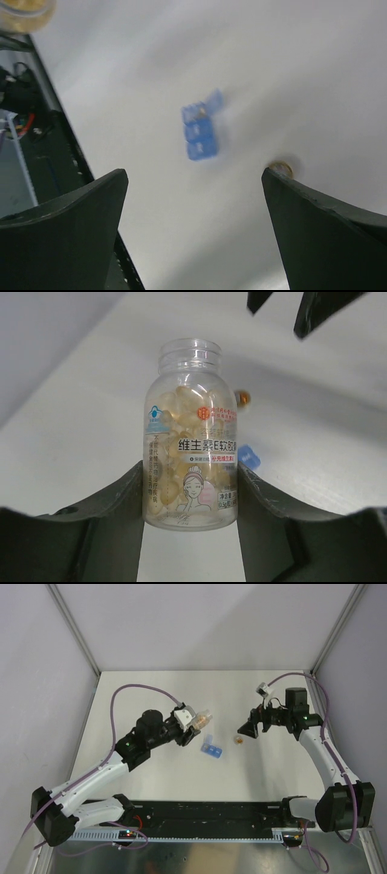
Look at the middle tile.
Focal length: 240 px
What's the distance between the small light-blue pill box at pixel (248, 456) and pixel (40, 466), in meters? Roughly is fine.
0.40 m
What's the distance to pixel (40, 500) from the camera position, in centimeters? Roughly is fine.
43 cm
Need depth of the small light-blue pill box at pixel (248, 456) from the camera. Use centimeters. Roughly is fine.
37 cm
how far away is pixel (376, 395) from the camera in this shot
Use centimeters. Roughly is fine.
40 cm
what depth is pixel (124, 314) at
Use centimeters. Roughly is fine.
60 cm
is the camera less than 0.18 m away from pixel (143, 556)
No
